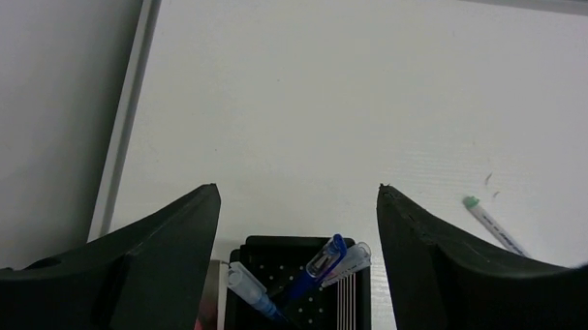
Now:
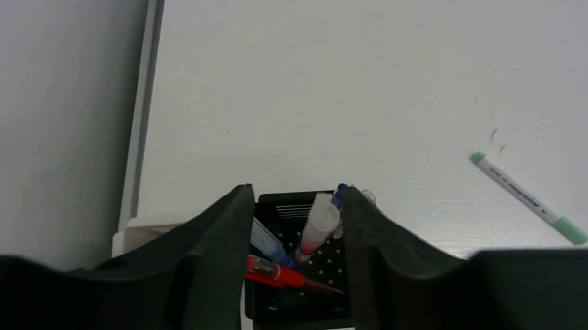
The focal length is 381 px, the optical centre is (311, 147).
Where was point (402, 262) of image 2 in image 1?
on the gripper
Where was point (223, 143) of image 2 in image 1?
[209, 162]
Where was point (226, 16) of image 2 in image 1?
[225, 26]
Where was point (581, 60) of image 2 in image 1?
[579, 112]
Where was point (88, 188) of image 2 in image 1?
[57, 192]
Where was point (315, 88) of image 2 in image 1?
[311, 113]
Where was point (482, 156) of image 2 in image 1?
[476, 201]
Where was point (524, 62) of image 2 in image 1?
[524, 108]
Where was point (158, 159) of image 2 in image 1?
[137, 173]
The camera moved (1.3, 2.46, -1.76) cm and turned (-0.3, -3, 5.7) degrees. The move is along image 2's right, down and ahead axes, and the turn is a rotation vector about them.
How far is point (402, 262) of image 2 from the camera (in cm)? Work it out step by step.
Same point in image 1: it moves with the camera, so can't triangulate
Estimated depth ≈ 7.3 cm
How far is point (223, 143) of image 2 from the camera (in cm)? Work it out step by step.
Same point in image 1: (209, 162)
Lens distortion: small
Corrected for the turn = (209, 162) rotated by (0.3, 3, -5.7) degrees = (232, 169)
Parallax in y = 169 - 143 = 26 px
Pixels from centre = 169 - 147 = 22 px
Depth = (focal length × move down - pixels from centre × move ahead) / parallax = (381 × 2.46 - 22 × (-1.76)) / 26 = (937.26 - (-38.72)) / 26 = 975.98 / 26 = 37.5 cm
